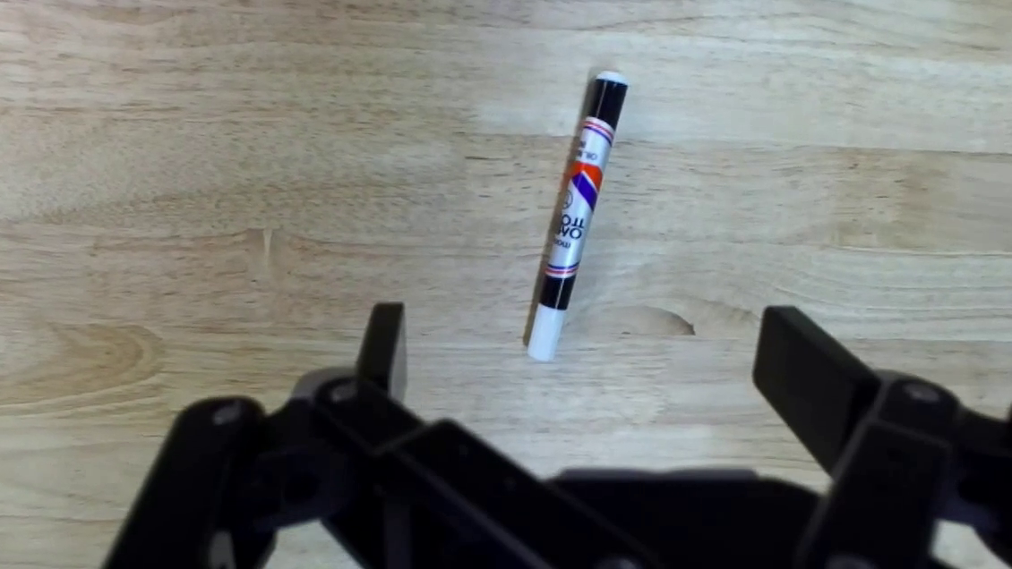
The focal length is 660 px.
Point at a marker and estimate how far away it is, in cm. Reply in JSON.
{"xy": [579, 203], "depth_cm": 32.0}
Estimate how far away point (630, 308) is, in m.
0.35
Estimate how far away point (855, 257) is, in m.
0.35
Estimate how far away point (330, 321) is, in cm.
33.9
